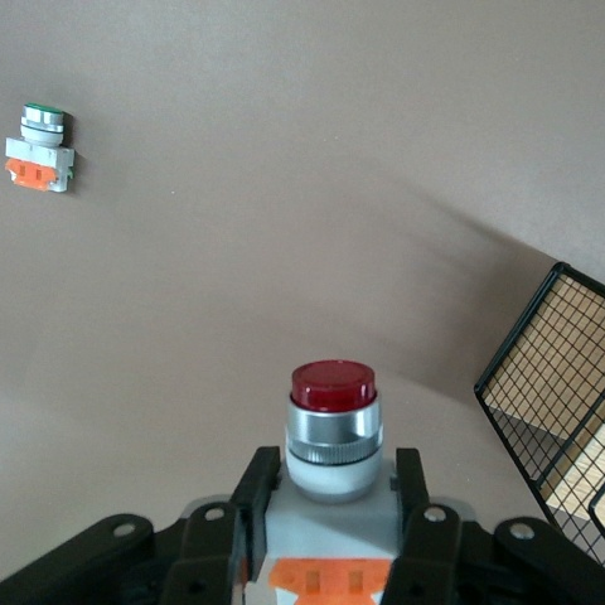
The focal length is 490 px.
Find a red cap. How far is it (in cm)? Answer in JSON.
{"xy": [333, 385], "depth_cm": 13.4}
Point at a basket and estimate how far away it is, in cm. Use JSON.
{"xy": [591, 403], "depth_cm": 36.4}
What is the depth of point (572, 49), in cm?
40.5
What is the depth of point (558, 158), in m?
0.43
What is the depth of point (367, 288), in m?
0.46
